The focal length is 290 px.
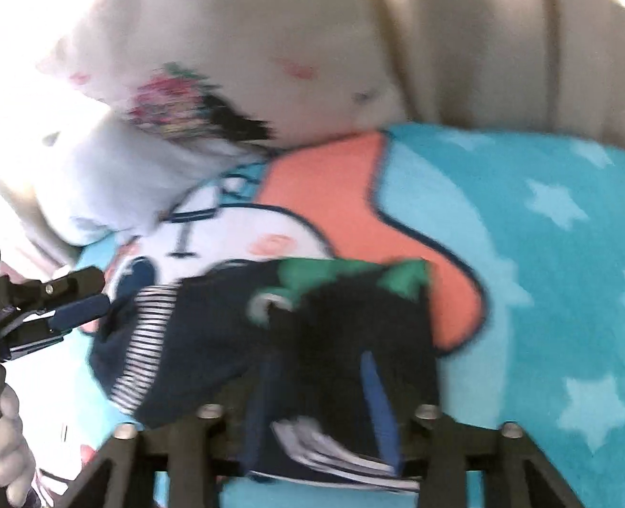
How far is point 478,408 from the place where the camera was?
0.453ft

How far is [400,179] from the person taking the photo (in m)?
0.253

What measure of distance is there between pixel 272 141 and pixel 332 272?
178 mm

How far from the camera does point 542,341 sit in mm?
142

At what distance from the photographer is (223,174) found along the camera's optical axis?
0.360 m

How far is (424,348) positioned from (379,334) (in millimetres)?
30

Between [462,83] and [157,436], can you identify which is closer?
[157,436]

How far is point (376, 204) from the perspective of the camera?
0.248 metres

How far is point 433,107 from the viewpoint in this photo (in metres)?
0.275

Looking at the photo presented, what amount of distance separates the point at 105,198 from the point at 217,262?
0.712ft

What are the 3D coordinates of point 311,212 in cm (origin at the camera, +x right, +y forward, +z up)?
(-0.1, 26.9, 3.8)

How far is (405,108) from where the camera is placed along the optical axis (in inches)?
10.93

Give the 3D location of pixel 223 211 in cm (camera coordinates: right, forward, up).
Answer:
(-10.2, 32.3, 5.0)

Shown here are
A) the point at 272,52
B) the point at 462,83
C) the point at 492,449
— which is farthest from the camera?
the point at 462,83

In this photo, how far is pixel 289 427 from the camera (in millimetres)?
142

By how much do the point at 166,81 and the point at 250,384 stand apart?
0.249 metres

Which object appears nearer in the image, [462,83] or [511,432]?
[511,432]

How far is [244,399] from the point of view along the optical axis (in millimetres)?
79

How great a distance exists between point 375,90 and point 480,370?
251 mm

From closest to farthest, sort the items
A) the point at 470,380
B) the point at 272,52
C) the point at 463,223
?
the point at 470,380 → the point at 272,52 → the point at 463,223

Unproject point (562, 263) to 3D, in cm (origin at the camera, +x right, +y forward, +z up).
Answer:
(18.6, 16.0, -0.2)

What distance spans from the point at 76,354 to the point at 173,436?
1.357 feet

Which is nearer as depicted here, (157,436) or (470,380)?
(157,436)
